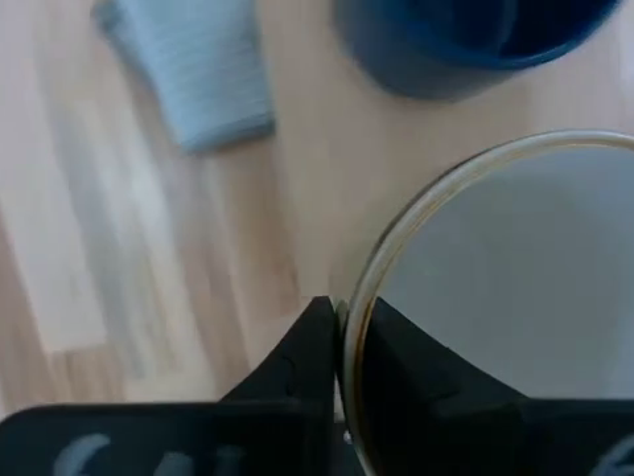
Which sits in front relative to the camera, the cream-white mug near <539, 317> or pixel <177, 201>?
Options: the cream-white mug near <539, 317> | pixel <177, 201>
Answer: the cream-white mug near <539, 317>
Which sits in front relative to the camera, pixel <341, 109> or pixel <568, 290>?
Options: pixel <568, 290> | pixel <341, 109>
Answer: pixel <568, 290>
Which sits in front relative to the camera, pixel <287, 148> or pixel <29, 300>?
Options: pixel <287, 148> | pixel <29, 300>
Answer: pixel <287, 148>
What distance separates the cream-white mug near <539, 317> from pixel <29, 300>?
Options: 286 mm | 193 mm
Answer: 286 mm
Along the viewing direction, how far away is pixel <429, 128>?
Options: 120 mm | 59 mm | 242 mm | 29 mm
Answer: 242 mm
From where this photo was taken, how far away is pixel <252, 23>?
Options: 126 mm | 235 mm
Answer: 235 mm
